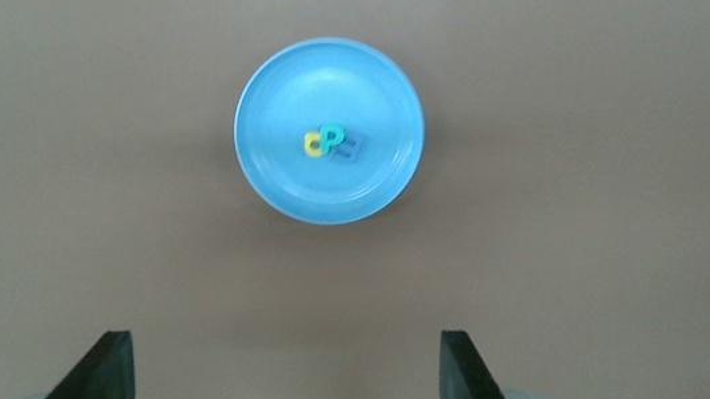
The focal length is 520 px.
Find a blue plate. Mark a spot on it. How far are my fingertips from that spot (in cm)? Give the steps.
Where the fingertips would meet: at (288, 342), depth: about 16.4 cm
Blue plate: at (327, 122), depth: about 56.2 cm
Forward = object depth - fingertip depth = 56.2 - 16.4 = 39.8 cm
Right of the fingertips: about 1.7 cm
Down from the fingertips: about -8.7 cm
Total distance = sqrt(forward^2 + right^2 + down^2) = sqrt(39.8^2 + 1.7^2 + (-8.7)^2) = 40.8 cm
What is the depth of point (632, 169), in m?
0.57
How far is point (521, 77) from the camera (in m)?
0.55
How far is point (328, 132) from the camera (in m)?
0.56
